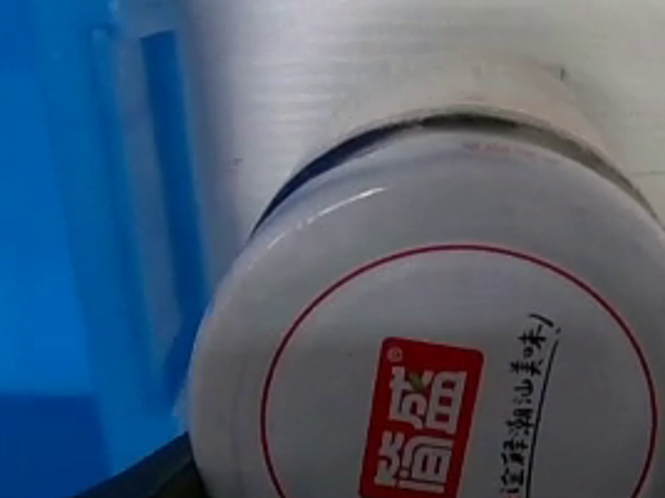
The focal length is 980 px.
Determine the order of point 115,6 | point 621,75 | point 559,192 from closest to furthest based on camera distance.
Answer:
point 559,192
point 115,6
point 621,75

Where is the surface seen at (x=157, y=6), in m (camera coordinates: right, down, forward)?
(-0.030, -0.043, 0.184)

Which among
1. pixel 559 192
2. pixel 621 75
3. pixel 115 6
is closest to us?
pixel 559 192

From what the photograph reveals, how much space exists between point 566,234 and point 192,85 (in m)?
0.143

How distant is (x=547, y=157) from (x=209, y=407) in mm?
47

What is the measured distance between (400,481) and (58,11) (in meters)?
0.100

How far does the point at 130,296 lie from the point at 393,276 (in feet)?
0.307

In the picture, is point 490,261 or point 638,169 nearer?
point 490,261

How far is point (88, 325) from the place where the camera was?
188 mm

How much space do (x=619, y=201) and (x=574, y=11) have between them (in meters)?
0.120

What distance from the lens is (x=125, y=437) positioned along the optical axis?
0.197 meters

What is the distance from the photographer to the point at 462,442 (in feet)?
0.354

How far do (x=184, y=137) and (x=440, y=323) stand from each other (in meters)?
0.108

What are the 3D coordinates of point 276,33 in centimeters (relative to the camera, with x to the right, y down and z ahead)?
(-1.1, -4.7, 22.0)

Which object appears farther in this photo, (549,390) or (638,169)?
(638,169)

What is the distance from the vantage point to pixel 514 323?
0.102 meters

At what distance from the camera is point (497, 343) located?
0.103 metres

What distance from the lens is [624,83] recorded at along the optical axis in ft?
0.697

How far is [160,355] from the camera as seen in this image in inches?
7.58

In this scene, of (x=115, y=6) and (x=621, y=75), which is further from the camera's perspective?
(x=621, y=75)

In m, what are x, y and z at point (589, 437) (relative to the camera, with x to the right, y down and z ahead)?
(0.029, 0.021, 0.106)

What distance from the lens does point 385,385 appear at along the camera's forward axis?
107 millimetres

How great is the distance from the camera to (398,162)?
0.101 m
